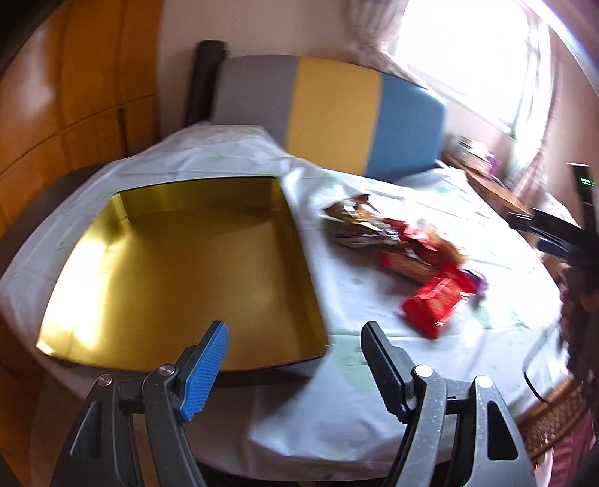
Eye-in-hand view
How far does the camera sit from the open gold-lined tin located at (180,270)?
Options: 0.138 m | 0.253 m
0.253 m

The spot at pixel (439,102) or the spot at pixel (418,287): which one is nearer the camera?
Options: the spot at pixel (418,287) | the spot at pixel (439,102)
the spot at pixel (418,287)

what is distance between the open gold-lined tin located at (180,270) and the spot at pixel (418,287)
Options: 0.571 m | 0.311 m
0.311 m

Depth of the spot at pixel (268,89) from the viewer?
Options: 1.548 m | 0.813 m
0.813 m

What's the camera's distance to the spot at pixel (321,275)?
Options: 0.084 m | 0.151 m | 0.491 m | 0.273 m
0.273 m

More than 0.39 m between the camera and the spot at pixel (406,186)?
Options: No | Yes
Yes

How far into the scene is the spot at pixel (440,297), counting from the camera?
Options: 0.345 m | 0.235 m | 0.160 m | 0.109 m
0.235 m

